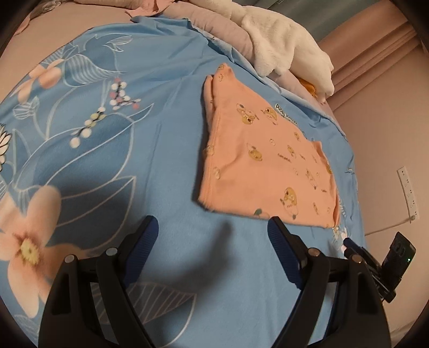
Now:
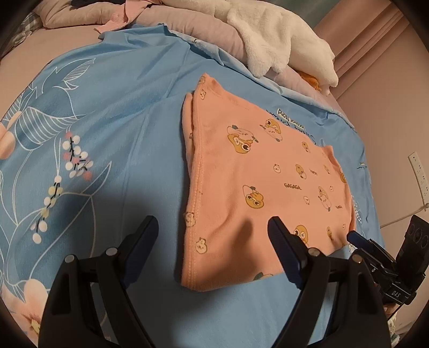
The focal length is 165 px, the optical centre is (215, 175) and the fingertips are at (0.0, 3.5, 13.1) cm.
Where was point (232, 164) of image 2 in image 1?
[240, 127]
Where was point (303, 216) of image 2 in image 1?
[292, 182]
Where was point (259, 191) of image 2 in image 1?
[259, 151]
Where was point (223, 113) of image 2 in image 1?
[234, 94]
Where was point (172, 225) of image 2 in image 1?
[193, 157]
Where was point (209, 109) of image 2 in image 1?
[225, 88]
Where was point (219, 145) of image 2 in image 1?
[231, 112]
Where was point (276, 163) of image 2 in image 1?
[272, 138]
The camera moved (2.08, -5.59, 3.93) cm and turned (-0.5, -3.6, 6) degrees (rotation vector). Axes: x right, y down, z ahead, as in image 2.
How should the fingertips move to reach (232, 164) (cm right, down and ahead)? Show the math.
Match in image 1: (240, 127)
Lens distortion: small
With the camera's turn undone = (240, 127) rotated by (0.5, 3.6, -6) degrees = (245, 122)
Parallax in y = 122 - 164 = -42 px
Pixels from centre = 122 - 175 = -53 px
Depth = (focal length * move down - pixels from centre * move ahead) / parallax = (165 * (-5.59) - (-53) * 3.93) / (-42) = (-922.35 - (-208.29)) / (-42) = -714.06 / (-42) = 17.0 cm
Right of the camera = (x - centre x) * depth / focal length = (232 - 215) * 17.0 / 165 = 1.8 cm
Down from the camera = (y - centre y) * depth / focal length = (164 - 175) * 17.0 / 165 = -1.1 cm
From the fingertips = (right, down, depth) - fingertips = (1.8, -1.1, 17.0) - (0.0, 3.5, 13.1) = (1.8, -4.6, 3.9) cm
Is that point where the fingertips would close? no
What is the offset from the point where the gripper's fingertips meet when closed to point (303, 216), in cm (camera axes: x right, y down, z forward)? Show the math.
Match in image 1: (292, 182)
Lens distortion: too large to triangulate
Depth by eye ≈ 18.2 cm
Right of the camera ≈ 11.1 cm
Down from the camera ≈ 5.2 cm
From the fingertips = (right, down, depth) - fingertips = (11.1, 5.2, 18.2) - (0.0, 3.5, 13.1) = (11.1, 1.7, 5.1) cm
Is that point where the fingertips would close? no
